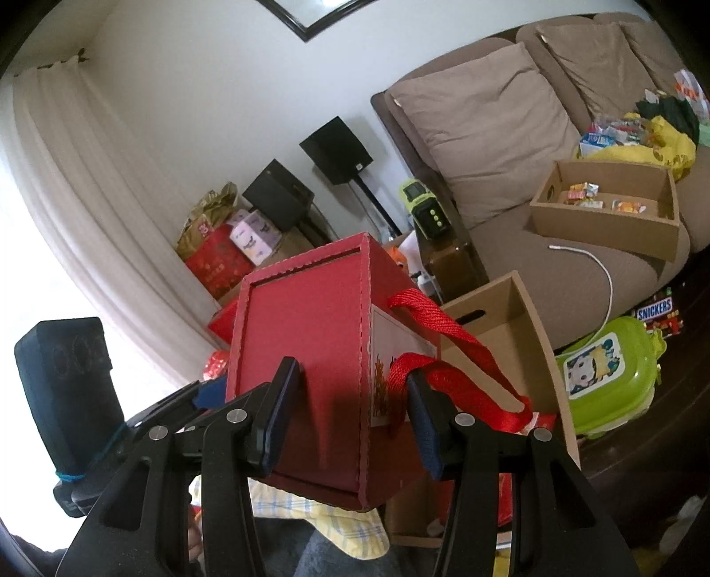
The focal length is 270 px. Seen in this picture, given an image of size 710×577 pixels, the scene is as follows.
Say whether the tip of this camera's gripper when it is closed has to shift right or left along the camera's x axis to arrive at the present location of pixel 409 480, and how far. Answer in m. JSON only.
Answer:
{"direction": "right", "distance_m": 0.029}

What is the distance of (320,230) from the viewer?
3.459 feet

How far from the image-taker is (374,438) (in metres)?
0.094

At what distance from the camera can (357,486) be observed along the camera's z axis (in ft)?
0.278

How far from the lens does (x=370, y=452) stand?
0.295ft

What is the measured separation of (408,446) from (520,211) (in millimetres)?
760

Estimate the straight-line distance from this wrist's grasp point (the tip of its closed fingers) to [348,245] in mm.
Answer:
60

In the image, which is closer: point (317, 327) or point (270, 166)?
point (317, 327)

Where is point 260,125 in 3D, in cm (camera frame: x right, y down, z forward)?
(-38.1, -73.0, 97.6)

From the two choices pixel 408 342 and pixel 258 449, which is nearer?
pixel 258 449

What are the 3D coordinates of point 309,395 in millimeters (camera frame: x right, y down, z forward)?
(-17, 45, 113)

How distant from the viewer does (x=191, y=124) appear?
939 millimetres

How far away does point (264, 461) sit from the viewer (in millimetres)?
64

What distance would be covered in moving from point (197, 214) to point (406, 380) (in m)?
1.044

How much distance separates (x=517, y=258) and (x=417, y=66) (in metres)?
0.864

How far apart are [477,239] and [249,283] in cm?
70.0

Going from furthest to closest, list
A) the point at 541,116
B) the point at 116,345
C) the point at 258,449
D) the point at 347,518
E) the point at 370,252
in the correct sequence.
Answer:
1. the point at 116,345
2. the point at 541,116
3. the point at 347,518
4. the point at 370,252
5. the point at 258,449

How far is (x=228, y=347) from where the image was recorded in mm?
996

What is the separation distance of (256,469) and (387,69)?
3.983 feet

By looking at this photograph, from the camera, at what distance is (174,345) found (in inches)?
31.10

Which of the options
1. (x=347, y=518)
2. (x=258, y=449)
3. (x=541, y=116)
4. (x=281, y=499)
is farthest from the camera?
(x=541, y=116)

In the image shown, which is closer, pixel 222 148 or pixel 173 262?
pixel 173 262

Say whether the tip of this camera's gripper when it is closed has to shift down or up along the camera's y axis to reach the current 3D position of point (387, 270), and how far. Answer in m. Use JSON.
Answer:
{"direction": "up", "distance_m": 0.048}

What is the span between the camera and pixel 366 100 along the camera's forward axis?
0.905m

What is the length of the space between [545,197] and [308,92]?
958 mm

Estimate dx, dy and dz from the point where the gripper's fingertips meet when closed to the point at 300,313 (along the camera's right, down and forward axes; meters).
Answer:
(-0.026, -0.027, 0.008)

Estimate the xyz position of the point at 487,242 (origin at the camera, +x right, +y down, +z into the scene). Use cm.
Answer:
(37.5, -14.0, 65.8)
